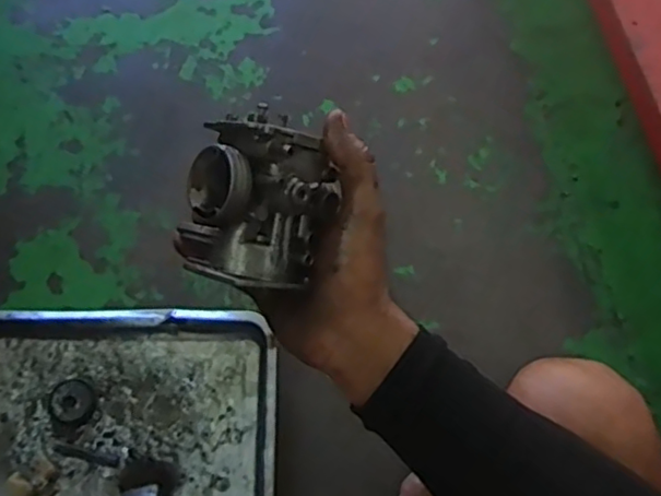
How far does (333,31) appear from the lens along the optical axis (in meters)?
1.096

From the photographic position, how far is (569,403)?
439mm

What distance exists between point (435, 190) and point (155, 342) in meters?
0.444

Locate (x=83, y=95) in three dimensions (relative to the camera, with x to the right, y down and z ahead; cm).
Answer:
(-37.2, -23.0, 103.8)

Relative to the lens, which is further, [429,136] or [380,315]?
[429,136]

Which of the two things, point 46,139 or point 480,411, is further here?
point 46,139

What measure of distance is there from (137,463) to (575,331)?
0.580 meters

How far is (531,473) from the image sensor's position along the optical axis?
0.379 meters

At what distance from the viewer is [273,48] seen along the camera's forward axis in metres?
1.082

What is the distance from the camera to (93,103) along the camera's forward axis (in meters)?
1.034

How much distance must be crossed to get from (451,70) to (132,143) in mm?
500

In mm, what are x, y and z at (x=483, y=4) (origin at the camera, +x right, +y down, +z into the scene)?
(251, -398, 1128)

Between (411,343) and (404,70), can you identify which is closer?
(411,343)

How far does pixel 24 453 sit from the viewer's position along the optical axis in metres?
0.826

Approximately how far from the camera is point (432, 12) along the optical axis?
1120mm

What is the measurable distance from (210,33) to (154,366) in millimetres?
539

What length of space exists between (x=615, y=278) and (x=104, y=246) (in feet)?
2.300

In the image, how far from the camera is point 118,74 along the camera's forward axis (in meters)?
1.057

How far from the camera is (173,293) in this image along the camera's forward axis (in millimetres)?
932

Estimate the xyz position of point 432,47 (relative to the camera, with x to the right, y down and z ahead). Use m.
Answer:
(0.161, -0.318, 1.091)

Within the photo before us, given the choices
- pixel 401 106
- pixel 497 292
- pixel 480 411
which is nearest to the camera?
pixel 480 411

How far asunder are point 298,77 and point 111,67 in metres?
0.289

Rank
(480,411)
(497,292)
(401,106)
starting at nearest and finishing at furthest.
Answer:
1. (480,411)
2. (497,292)
3. (401,106)
